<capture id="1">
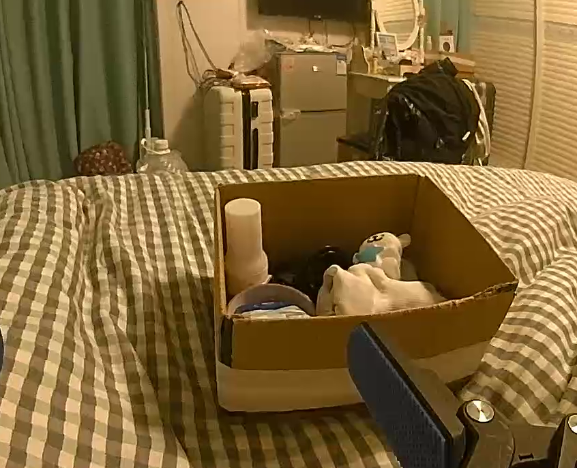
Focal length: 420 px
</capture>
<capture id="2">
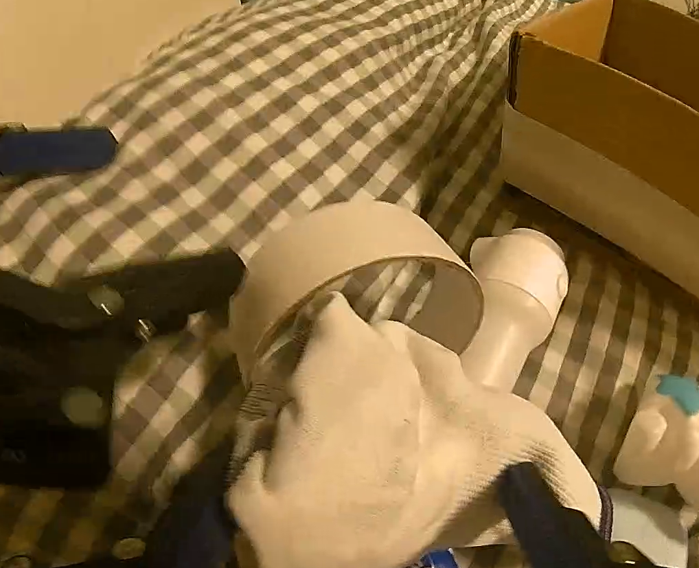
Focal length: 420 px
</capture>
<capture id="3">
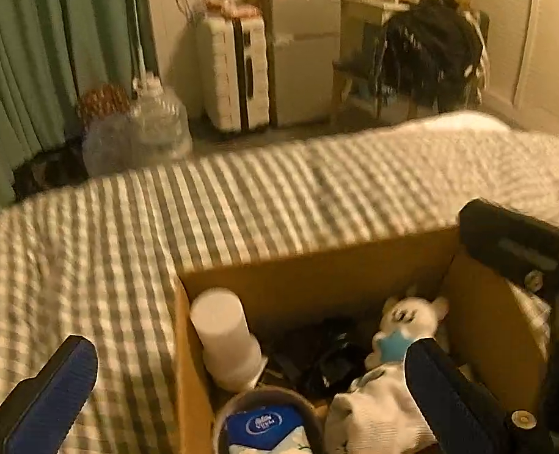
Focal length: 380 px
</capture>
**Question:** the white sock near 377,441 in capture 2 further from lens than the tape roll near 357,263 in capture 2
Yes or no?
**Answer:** No.

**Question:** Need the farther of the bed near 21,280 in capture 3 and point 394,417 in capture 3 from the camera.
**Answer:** bed near 21,280 in capture 3

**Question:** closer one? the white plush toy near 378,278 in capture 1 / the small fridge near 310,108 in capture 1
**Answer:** white plush toy

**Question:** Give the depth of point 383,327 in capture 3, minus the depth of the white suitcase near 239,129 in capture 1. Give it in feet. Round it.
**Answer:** -5

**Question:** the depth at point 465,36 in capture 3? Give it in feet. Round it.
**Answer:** 4

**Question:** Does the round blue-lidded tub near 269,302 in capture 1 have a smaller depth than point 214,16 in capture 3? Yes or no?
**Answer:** Yes.

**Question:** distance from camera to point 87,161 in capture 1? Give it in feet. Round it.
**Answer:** 7

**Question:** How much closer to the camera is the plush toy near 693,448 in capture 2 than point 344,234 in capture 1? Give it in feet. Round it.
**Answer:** 1

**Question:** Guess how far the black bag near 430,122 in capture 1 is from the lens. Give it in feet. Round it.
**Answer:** 5

